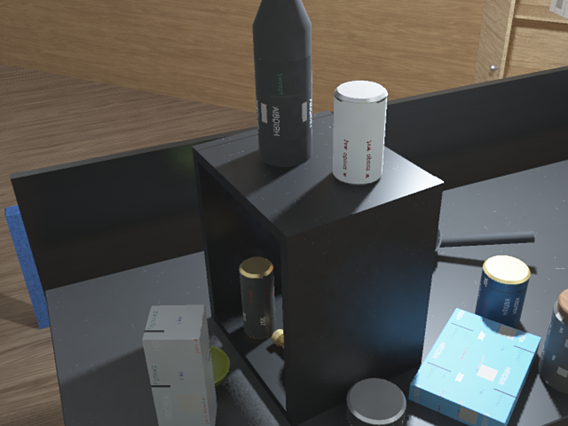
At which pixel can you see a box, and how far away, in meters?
[475, 370], 0.967 meters

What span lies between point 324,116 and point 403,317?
0.34 m

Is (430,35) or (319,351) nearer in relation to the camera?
(319,351)

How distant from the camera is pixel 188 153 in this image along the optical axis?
128.8 cm

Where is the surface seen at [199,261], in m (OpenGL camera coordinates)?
(-0.167, -0.095, -1.272)

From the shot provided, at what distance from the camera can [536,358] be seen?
1.03 meters

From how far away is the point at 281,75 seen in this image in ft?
2.70

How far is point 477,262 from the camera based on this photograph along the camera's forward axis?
124.7 cm

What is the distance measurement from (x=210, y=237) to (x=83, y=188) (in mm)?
351

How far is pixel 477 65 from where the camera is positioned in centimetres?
266.4

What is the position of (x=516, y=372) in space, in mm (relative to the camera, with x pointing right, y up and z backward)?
(347, -238, -962)

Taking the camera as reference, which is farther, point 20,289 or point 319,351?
point 20,289

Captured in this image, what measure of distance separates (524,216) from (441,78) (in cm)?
190.1

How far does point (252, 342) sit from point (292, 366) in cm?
19.9

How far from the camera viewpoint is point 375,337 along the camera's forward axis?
931mm

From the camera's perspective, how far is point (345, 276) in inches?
32.86

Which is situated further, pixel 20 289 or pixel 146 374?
pixel 20 289

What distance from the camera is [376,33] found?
3.18m
